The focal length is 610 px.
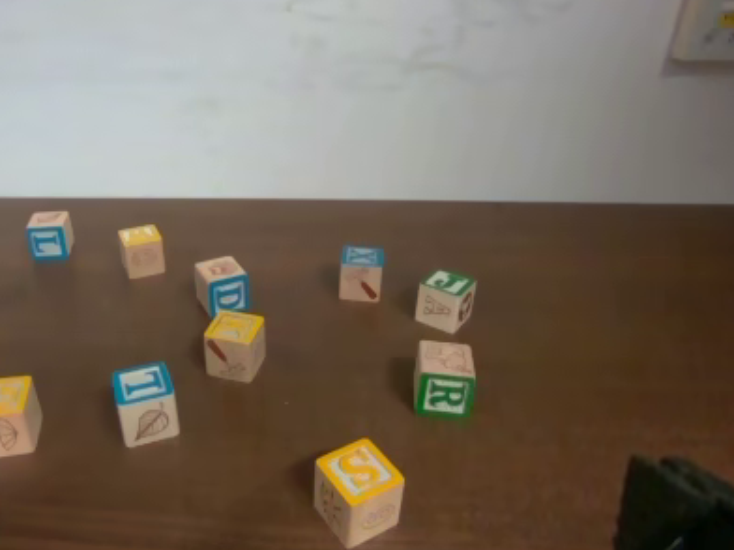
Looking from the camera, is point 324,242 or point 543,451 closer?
point 543,451

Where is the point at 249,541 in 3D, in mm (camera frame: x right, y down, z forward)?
(-53, 122, 271)

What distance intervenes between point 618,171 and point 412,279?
0.274 meters

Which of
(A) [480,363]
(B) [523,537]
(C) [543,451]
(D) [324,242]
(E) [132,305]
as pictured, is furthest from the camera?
(D) [324,242]

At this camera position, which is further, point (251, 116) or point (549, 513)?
point (251, 116)

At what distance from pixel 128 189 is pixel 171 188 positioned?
0.147ft

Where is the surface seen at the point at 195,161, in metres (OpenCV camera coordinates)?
(-0.171, -0.113, 0.588)

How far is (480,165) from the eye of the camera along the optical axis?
618mm

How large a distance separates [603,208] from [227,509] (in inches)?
19.59

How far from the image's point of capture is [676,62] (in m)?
0.586

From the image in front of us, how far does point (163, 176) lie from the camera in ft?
1.940

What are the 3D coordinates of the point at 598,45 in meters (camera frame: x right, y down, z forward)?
(0.201, -0.203, 0.570)

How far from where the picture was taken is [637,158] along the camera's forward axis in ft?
2.066

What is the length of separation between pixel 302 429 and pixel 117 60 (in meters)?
0.395

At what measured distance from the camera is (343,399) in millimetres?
361

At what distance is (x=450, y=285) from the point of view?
1.396 ft

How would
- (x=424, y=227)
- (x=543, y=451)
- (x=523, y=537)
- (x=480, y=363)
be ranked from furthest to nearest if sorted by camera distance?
(x=424, y=227) > (x=480, y=363) > (x=543, y=451) > (x=523, y=537)

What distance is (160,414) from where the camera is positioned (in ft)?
1.021

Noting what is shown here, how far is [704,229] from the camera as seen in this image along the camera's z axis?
0.613 metres

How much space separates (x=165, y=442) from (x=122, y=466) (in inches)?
1.03

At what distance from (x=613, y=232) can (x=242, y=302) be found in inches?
14.07

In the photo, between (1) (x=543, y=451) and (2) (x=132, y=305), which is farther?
(2) (x=132, y=305)

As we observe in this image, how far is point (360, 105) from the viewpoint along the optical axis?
575 mm
